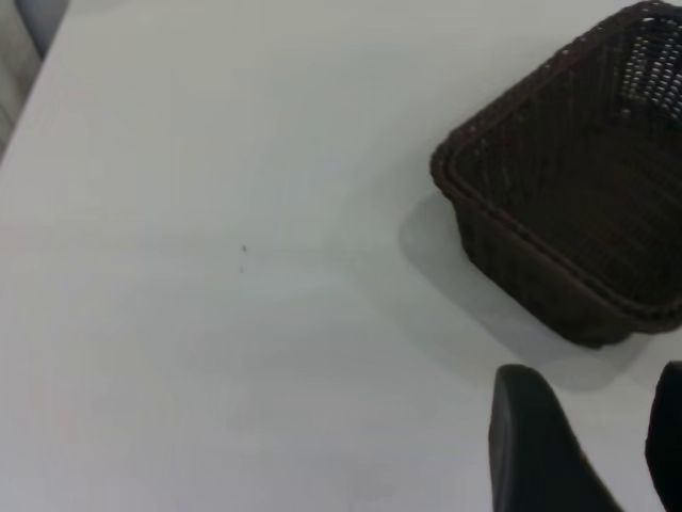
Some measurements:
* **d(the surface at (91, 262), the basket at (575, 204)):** 0.389 meters
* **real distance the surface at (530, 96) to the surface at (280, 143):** 0.218 meters
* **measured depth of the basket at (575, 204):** 0.537 meters
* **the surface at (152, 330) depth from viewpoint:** 0.478 meters
